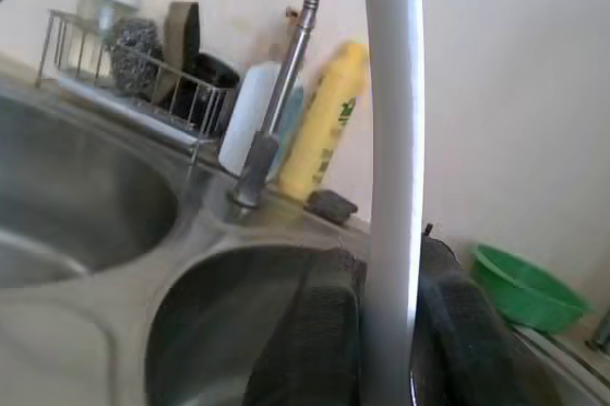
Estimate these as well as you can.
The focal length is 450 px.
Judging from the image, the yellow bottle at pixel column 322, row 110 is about 19 centimeters long.
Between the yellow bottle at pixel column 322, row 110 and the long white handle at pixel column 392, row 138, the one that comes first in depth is the long white handle.
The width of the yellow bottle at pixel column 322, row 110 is 4 centimeters.
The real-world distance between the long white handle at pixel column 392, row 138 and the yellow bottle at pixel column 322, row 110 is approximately 44 centimeters.
